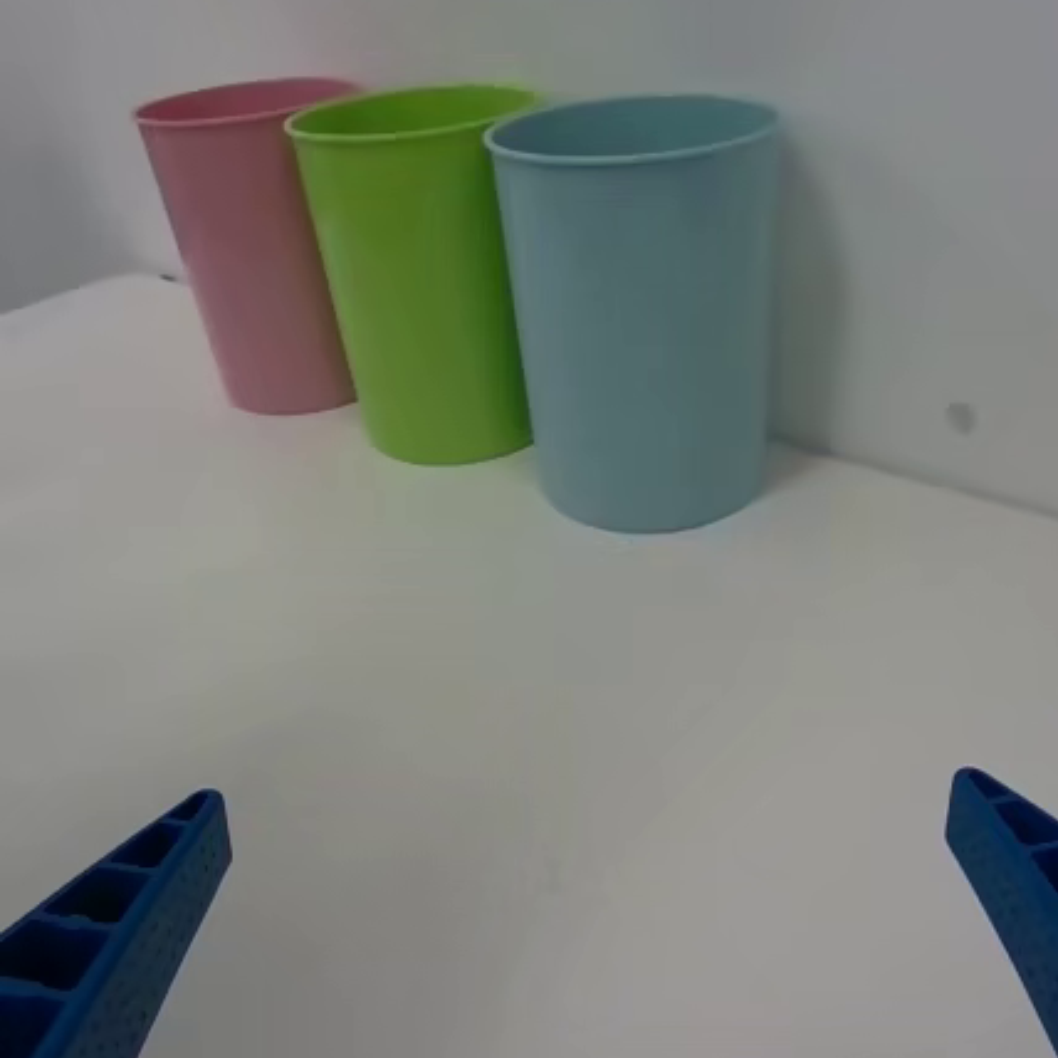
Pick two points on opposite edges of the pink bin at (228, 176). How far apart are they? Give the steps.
Actual size ~ 25.6 cm
Edge pixels: (245, 82), (245, 409)
Size in pixels = 409 - 82 = 327 px
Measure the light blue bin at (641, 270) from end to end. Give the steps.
Actual size ~ 26.1 cm
Edge pixels: (631, 100), (631, 530)
Size in pixels = 530 - 100 = 430 px
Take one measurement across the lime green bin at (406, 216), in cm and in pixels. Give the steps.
Actual size ~ 25.9 cm
Edge pixels: (411, 90), (411, 461)
Size in pixels = 461 - 90 = 371 px
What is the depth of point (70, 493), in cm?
68.7
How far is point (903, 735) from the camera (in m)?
0.441
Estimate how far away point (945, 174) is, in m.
0.522
